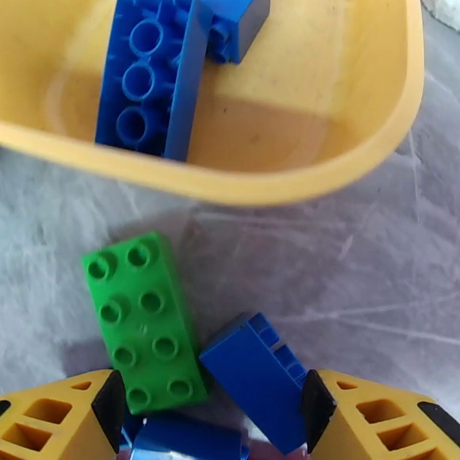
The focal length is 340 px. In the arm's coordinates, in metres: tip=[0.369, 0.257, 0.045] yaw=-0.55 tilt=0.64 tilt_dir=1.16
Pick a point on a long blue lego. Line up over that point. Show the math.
Long blue lego: at (260, 375)
Going straight down, the gripper lands at: (219, 379)
Error right in the picture ≈ 0.013 m
Error up in the picture ≈ 0.002 m
Picture right, in the arm's axes = (cos(yaw), sin(yaw)) = (cos(-0.55), sin(-0.55)) = (0.853, -0.523)
Picture up, in the arm's axes = (-sin(yaw), cos(yaw)) = (0.523, 0.853)
Move = error right × picture right + error up × picture up = 0.013 × (0.853, -0.523) + 0.002 × (0.523, 0.853) = (0.012, -0.005) m
New position = tip + move = (0.369, 0.257) + (0.012, -0.005) = (0.381, 0.252) m
Distance to move = √(0.012² + (-0.005)²) = 0.013 m
Lined up to begin with (within 0.02 m)? 0.013 < 0.02, so yes
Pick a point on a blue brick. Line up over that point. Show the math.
Blue brick: at (170, 435)
Going straight down, the gripper lands at: (219, 379)
Error right in the picture ≈ -0.019 m
Error up in the picture ≈ -0.027 m
Picture right, in the arm's axes = (cos(yaw), sin(yaw)) = (cos(-0.55), sin(-0.55)) = (0.853, -0.523)
Picture up, in the arm's axes = (-sin(yaw), cos(yaw)) = (0.523, 0.853)
Move = error right × picture right + error up × picture up = -0.019 × (0.853, -0.523) + (-0.027) × (0.523, 0.853) = (-0.030, -0.013) m
New position = tip + move = (0.369, 0.257) + (-0.030, -0.013) = (0.339, 0.244) m
Distance to move = √((-0.030)² + (-0.013)²) = 0.033 m
Lined up to begin with (within 0.02 m)? 0.033 ≥ 0.02, so no
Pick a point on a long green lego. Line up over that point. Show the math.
Long green lego: at (143, 316)
Going straight down, the gripper lands at: (219, 379)
Error right in the picture ≈ -0.027 m
Error up in the picture ≈ 0.020 m
Picture right, in the arm's axes = (cos(yaw), sin(yaw)) = (cos(-0.55), sin(-0.55)) = (0.853, -0.523)
Picture up, in the arm's axes = (-sin(yaw), cos(yaw)) = (0.523, 0.853)
Move = error right × picture right + error up × picture up = -0.027 × (0.853, -0.523) + 0.020 × (0.523, 0.853) = (-0.013, 0.031) m
New position = tip + move = (0.369, 0.257) + (-0.013, 0.031) = (0.356, 0.288) m
Distance to move = √((-0.013)² + 0.031²) = 0.034 m
Lined up to begin with (within 0.02 m)? 0.034 ≥ 0.02, so no
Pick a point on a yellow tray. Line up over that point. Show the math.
Yellow tray: at (320, 102)
Going straight down, the gripper lands at: (219, 379)
Error right in the picture ≈ 0.042 m
Error up in the picture ≈ 0.106 m
Picture right, in the arm's axes = (cos(yaw), sin(yaw)) = (cos(-0.55), sin(-0.55)) = (0.853, -0.523)
Picture up, in the arm's axes = (-sin(yaw), cos(yaw)) = (0.523, 0.853)
Move = error right × picture right + error up × picture up = 0.042 × (0.853, -0.523) + 0.106 × (0.523, 0.853) = (0.091, 0.068) m
New position = tip + move = (0.369, 0.257) + (0.091, 0.068) = (0.460, 0.325) m
Distance to move = √(0.091² + 0.068²) = 0.114 m
Lined up to begin with (within 0.02 m)? 0.114 ≥ 0.02, so no
